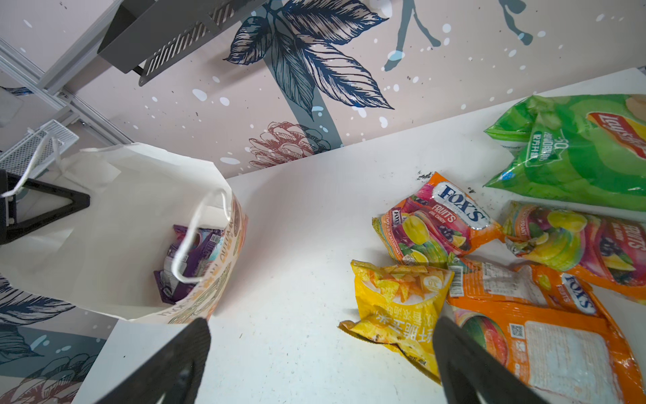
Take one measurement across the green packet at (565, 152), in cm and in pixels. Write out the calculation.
Physical span ≈ 12.4 cm
Edges: (565, 96), (565, 201)
Span in the image = 201 − 96 = 105 px
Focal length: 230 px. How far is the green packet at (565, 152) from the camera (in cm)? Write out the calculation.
Distance from the camera = focal length × physical span / span in the image = 230 × 12.4 / 105 = 27.2 cm
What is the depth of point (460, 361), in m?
0.077
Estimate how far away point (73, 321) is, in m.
0.572
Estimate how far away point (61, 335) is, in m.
0.551
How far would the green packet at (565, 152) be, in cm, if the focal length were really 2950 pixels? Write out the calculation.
Distance from the camera = focal length × physical span / span in the image = 2950 × 12.4 / 105 = 348.4 cm
